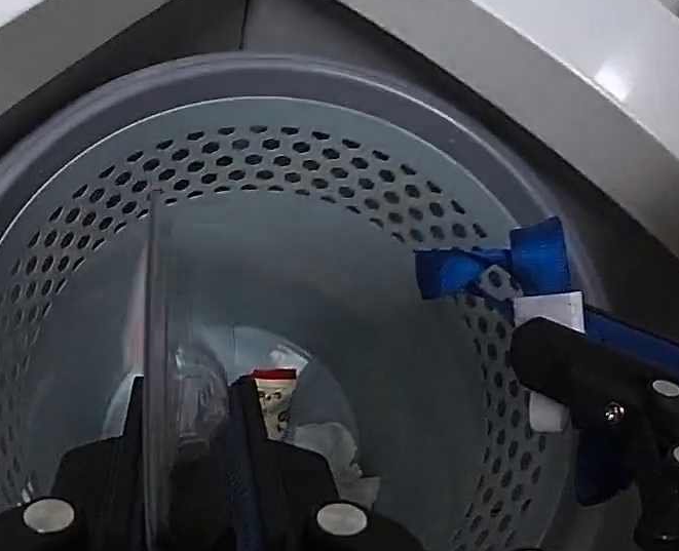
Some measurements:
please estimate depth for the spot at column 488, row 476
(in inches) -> I'd estimate 11.3 in.
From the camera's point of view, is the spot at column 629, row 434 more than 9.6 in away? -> No
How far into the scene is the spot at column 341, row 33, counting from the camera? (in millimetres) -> Roughly 281 mm from the viewpoint.
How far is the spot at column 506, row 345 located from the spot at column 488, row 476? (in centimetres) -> I get 6.3 cm.
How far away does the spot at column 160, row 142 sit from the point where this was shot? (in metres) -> Maybe 0.263 m.
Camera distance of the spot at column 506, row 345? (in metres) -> The spot at column 506, row 345 sits about 0.297 m away.
